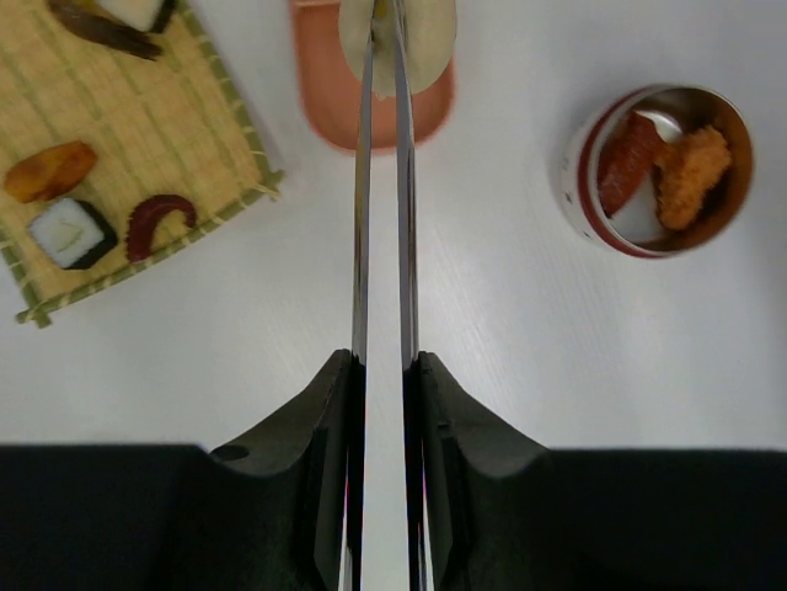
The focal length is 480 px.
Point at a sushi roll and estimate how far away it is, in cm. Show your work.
Position in the image: (71, 233)
Edge pixels: (48, 255), (98, 213)
Span in the image = sqrt((98 - 48)^2 + (255 - 213)^2) = 65 px
Real span ≈ 4.5 cm
Distance from the camera = focal length * real span / span in the image = 480 * 4.5 / 65 = 33.2 cm
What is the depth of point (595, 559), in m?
0.030
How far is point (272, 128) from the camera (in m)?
0.352
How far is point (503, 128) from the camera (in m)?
0.356
